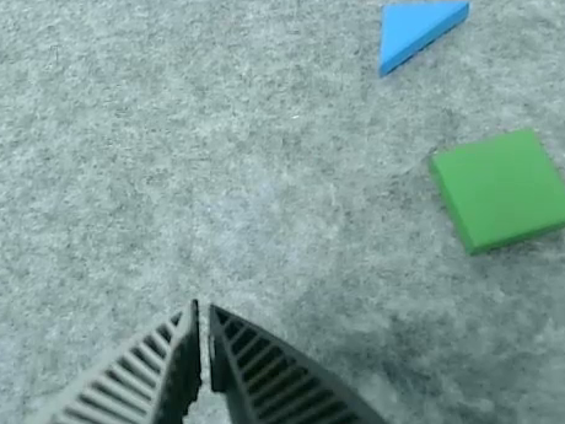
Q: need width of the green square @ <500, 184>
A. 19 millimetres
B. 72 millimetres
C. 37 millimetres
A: C
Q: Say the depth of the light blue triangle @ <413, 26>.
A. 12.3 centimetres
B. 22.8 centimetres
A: B
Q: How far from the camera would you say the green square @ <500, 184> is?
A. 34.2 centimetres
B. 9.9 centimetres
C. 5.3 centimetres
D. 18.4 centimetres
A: D
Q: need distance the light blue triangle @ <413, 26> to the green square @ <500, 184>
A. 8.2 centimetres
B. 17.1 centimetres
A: A
